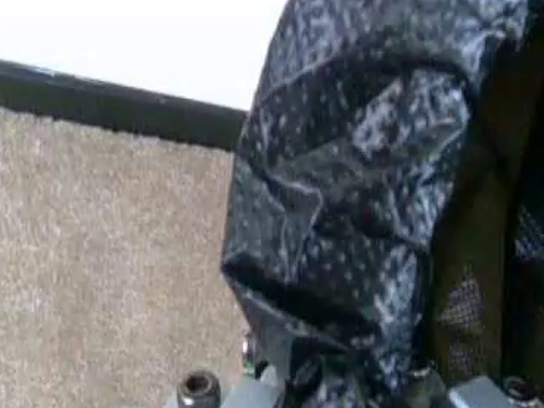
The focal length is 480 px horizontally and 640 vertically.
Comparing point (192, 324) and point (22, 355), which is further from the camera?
point (192, 324)

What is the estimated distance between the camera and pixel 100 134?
0.522 meters

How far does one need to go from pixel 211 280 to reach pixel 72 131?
18.8 centimetres

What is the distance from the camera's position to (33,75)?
1.531ft

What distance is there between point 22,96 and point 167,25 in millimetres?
163

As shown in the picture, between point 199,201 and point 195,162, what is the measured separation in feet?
0.119

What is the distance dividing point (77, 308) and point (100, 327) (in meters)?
0.026

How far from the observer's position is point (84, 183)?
1.632ft

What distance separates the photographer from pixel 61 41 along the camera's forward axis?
0.445 meters

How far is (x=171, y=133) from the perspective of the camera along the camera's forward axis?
543 mm

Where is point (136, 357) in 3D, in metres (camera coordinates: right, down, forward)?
(-0.131, 0.112, 0.458)

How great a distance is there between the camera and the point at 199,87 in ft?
1.665

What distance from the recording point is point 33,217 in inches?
18.35

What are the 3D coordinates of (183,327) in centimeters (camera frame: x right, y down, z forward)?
(-9.0, 9.6, 48.8)

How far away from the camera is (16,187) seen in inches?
18.48

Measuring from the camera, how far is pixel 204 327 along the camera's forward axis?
49.6 centimetres

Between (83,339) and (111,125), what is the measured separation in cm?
17.6

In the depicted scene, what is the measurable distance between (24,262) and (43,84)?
0.132m

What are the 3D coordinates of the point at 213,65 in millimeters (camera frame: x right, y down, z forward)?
(-58, -103, 485)

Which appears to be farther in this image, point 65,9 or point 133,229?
point 133,229

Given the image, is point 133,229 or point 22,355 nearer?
point 22,355
